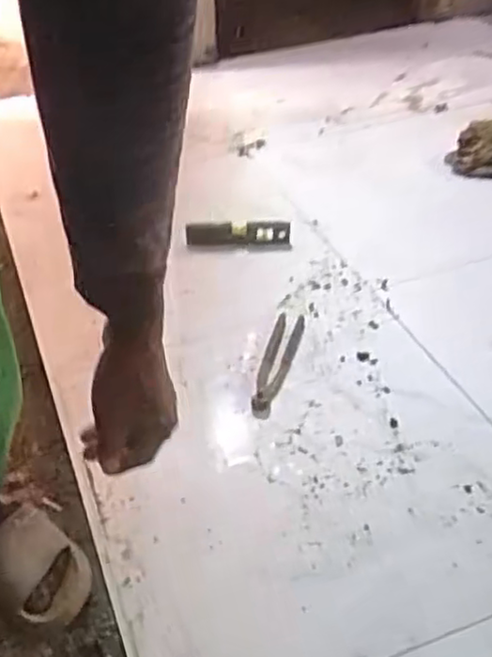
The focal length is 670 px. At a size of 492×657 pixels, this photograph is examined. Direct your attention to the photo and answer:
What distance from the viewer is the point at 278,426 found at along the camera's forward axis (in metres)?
1.025

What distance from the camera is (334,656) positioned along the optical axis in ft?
2.456

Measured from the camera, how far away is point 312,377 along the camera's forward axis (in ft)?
3.587

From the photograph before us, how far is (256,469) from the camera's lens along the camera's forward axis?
965 millimetres

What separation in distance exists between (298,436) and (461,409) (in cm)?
26.0

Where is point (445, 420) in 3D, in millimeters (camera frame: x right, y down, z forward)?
(303, 143, 1028)

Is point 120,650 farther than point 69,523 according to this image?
No

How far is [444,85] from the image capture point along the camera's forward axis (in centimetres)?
210.4

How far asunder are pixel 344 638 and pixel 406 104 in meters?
1.702

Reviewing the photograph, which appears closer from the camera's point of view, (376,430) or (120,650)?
(120,650)

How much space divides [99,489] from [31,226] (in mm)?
911

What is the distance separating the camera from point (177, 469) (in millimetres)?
977

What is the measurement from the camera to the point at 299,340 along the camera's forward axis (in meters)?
1.153

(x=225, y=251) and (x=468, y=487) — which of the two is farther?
(x=225, y=251)

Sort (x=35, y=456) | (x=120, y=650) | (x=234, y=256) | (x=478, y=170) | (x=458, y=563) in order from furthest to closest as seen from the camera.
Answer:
(x=478, y=170) > (x=234, y=256) > (x=35, y=456) > (x=458, y=563) > (x=120, y=650)

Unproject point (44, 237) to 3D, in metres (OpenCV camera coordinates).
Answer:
(-0.476, -0.212, 1.572)

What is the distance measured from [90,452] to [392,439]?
0.524m

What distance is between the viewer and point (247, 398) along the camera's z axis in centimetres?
105.8

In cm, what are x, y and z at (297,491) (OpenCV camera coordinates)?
(7.1, 22.9, 92.4)

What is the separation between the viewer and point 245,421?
1.033 meters

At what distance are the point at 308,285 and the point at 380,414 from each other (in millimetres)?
329

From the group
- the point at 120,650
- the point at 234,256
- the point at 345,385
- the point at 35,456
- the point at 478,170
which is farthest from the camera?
the point at 478,170

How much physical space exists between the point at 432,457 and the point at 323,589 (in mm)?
275
